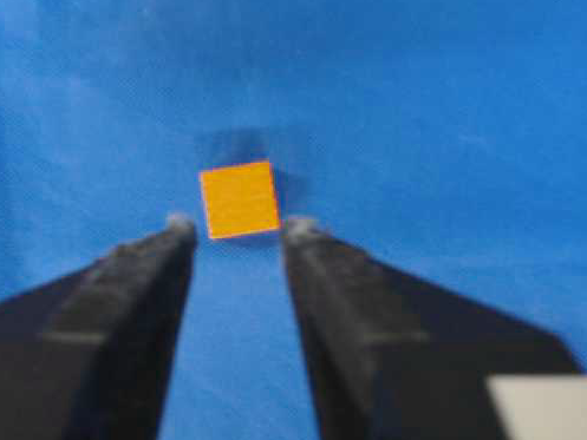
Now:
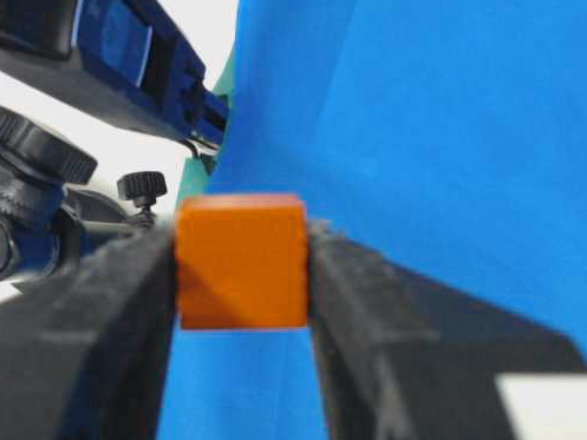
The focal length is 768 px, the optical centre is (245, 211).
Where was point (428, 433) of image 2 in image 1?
on the gripper
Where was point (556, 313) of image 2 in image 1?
out of view
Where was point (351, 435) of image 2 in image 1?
on the gripper
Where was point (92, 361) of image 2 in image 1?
on the gripper
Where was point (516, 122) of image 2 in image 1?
out of view
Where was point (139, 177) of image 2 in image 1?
out of view
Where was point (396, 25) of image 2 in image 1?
out of view
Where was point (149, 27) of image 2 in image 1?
out of view
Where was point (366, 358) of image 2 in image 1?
on the gripper
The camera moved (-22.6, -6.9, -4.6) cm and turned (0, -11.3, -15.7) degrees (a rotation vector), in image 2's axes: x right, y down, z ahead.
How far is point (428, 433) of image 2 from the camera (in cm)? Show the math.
Match in image 1: it moves with the camera, so can't triangulate
Estimated depth ≈ 7.8 cm
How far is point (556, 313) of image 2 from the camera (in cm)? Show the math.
Match in image 1: out of view, so can't triangulate
Estimated depth ≈ 37.3 cm
